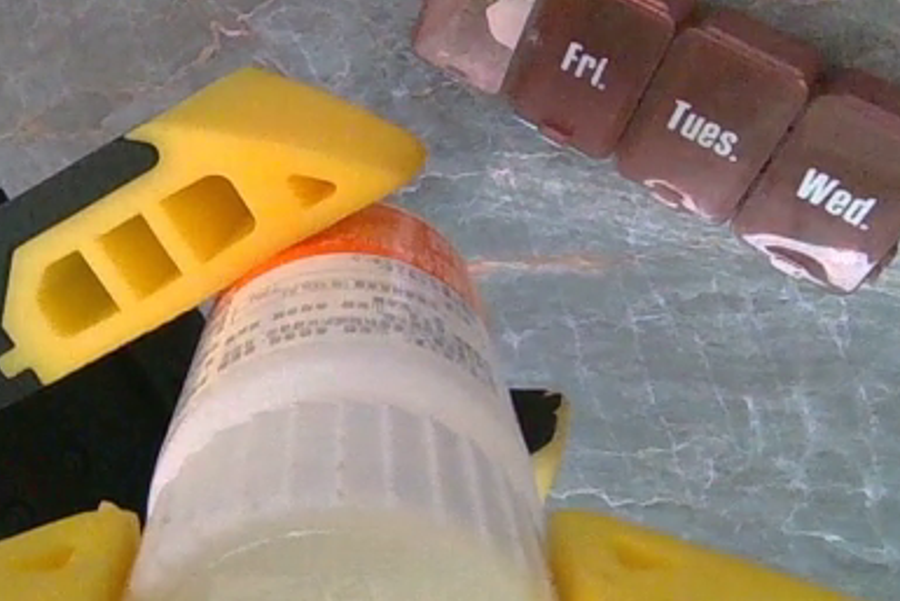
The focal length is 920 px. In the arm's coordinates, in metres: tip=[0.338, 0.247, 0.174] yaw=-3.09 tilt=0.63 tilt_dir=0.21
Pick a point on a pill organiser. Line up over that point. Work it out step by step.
Pill organiser: pixel (688, 113)
Spot straight below the gripper: (349, 553)
Error right in the picture ≈ -0.007 m (measured in the arm's xy plane; from this camera angle, the point appears right of the landing spot)
Error up in the picture ≈ -0.003 m
Picture right, in the arm's axes = (cos(yaw), sin(yaw)) = (cos(-3.09), sin(-3.09)) = (-0.999, -0.052)
Picture up, in the arm's axes = (-sin(yaw), cos(yaw)) = (0.052, -0.999)
Move = error right · picture right + error up · picture up = -0.007 · (-0.999, -0.052) + (-0.003) · (0.052, -0.999) = (0.007, 0.003) m
Target = tip + move = (0.338, 0.247) + (0.007, 0.003) = (0.345, 0.250) m
Distance to move = √(0.007² + 0.003²) = 0.008 m
Lined up before the move (within 0.02 m)? 0.008 < 0.02, so yes
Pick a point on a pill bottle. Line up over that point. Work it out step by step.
Pill bottle: pixel (337, 361)
Spot straight below the gripper: (349, 553)
Error right in the picture ≈ -0.007 m
Error up in the picture ≈ 0.017 m
Picture right, in the arm's axes = (cos(yaw), sin(yaw)) = (cos(-3.09), sin(-3.09)) = (-0.999, -0.052)
Picture up, in the arm's axes = (-sin(yaw), cos(yaw)) = (0.052, -0.999)
Move = error right · picture right + error up · picture up = -0.007 · (-0.999, -0.052) + 0.017 · (0.052, -0.999) = (0.008, -0.017) m
Target = tip + move = (0.338, 0.247) + (0.008, -0.017) = (0.346, 0.230) m
Distance to move = √(0.008² + (-0.017)²) = 0.019 m
Lined up before the move (within 0.02 m)? 0.019 < 0.02, so yes
